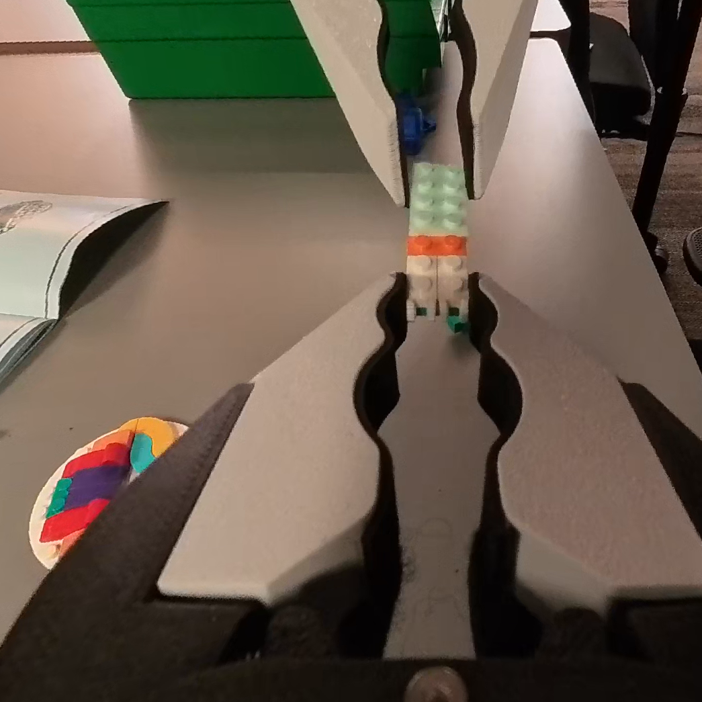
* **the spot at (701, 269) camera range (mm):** 384
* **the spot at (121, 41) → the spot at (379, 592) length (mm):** 477
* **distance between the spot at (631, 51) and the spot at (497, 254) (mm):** 1051
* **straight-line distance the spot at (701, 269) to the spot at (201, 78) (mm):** 444
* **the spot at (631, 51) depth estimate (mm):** 1022
